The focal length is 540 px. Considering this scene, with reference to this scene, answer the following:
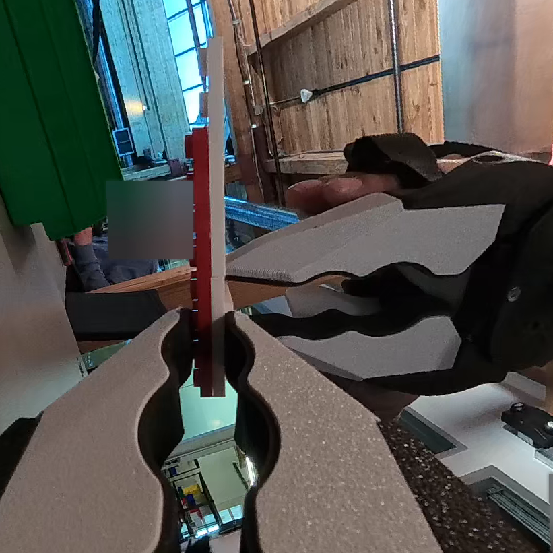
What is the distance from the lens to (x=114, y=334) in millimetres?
1187

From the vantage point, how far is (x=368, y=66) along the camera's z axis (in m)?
5.03

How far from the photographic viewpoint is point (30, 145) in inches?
17.74

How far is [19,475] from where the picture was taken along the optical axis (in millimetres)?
75

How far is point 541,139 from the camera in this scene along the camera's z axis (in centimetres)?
265.7
